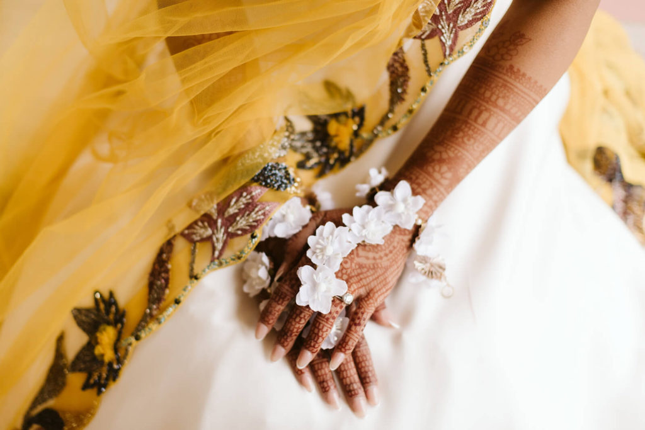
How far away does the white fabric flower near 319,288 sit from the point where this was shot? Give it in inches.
19.2 inches
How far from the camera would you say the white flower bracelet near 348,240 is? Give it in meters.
0.520 meters
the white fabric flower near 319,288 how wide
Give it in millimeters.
41 millimeters
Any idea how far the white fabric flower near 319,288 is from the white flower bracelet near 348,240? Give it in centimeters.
6.0 centimeters
